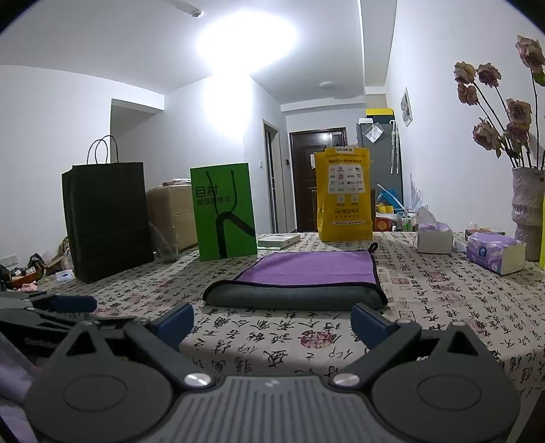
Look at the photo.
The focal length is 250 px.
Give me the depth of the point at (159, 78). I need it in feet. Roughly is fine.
9ft.
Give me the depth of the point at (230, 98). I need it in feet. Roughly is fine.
10ft.
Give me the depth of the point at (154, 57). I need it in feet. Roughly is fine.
7ft.
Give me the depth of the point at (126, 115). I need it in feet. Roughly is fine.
10ft.
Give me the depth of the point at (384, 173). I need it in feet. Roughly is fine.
10ft.
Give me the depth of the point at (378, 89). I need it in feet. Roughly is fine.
11ft.
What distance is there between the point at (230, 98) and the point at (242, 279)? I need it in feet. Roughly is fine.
11ft.
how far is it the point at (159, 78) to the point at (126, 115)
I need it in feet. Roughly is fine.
3ft.
